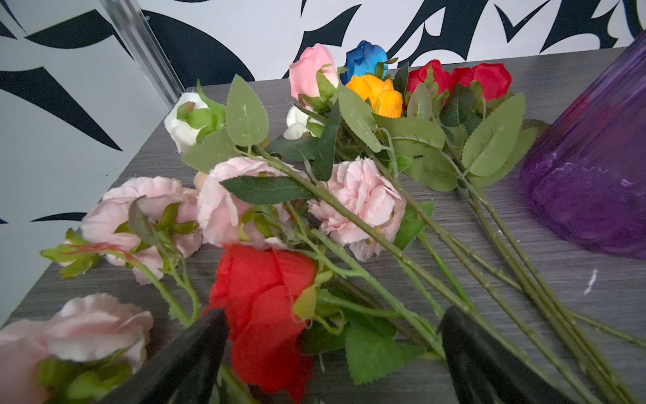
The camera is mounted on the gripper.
<question>Guess how far point (589, 389) is from the lens. Use mm.</question>
<answer>120</answer>
<question>Estimate depth: point (148, 259). Use mm.</question>
<answer>171</answer>
<question>Give the 3D distance separating point (148, 259) and point (593, 339). Use mm.</question>
<answer>298</answer>
<question>Let me know the depth of point (103, 288). Use mm.</question>
<answer>179</answer>
<question>What's the camera depth reading for point (593, 339)? Use mm.</question>
<answer>132</answer>
<question>How far is point (135, 56) from me, looking through this camera? Use mm.</question>
<answer>355</answer>
<question>Would point (250, 305) be more than 50mm from the camera in this shot? (yes/no)</question>
<answer>Yes</answer>
<question>From this vantage point, how far off is point (507, 306)? Use mm.</question>
<answer>141</answer>
